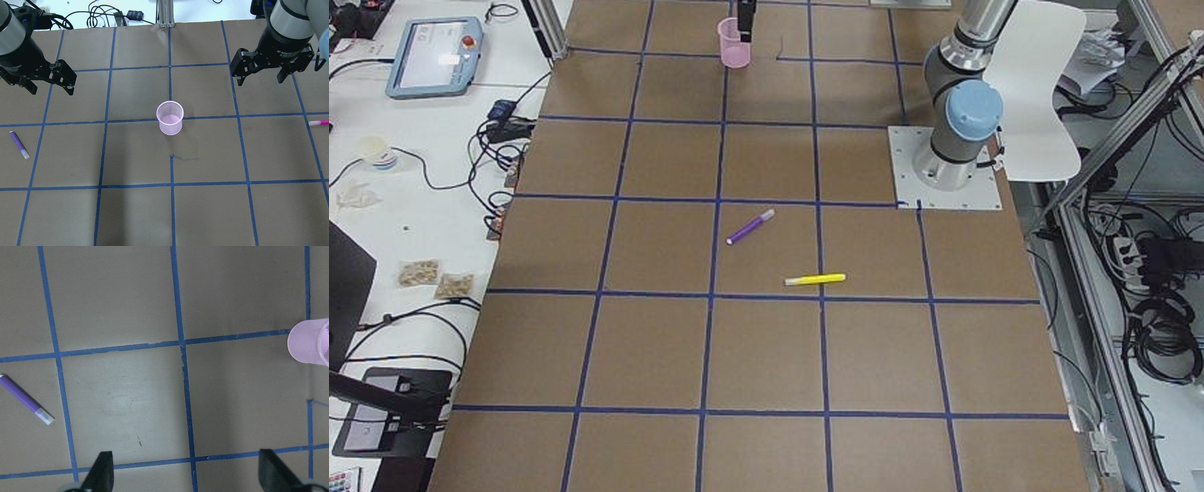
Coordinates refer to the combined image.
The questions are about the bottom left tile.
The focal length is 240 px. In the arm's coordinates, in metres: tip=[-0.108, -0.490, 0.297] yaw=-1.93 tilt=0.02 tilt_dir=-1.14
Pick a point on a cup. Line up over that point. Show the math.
Cup: pixel (309, 341)
Where the gripper would land: (171, 384)
Offset right in the picture ≈ 0.222 m
Offset up in the picture ≈ 0.077 m
Picture right, in the arm's axes = (cos(yaw), sin(yaw)) = (cos(-1.93), sin(-1.93)) = (-0.352, -0.936)
Picture up, in the arm's axes = (-sin(yaw), cos(yaw)) = (0.936, -0.352)
Move = offset right × picture right + offset up × picture up = 0.222 × (-0.352, -0.936) + 0.077 × (0.936, -0.352) = (-0.006, -0.235) m
Goal = tip + move = (-0.108, -0.490) + (-0.006, -0.235) = (-0.114, -0.725) m
Length of the move = √((-0.006)² + (-0.235)²) = 0.235 m
Lined up already (within 0.02 m)? 0.235 ≥ 0.02, so no
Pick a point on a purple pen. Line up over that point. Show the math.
Purple pen: pixel (26, 399)
Where the gripper would land: (171, 384)
Offset right in the picture ≈ -0.281 m
Offset up in the picture ≈ -0.023 m
Picture right, in the arm's axes = (cos(yaw), sin(yaw)) = (cos(-1.93), sin(-1.93)) = (-0.352, -0.936)
Picture up, in the arm's axes = (-sin(yaw), cos(yaw)) = (0.936, -0.352)
Move = offset right × picture right + offset up × picture up = -0.281 × (-0.352, -0.936) + (-0.023) × (0.936, -0.352) = (0.077, 0.271) m
Goal = tip + move = (-0.108, -0.490) + (0.077, 0.271) = (-0.031, -0.219) m
Length of the move = √(0.077² + 0.271²) = 0.282 m
Lined up already (within 0.02 m)? 0.282 ≥ 0.02, so no
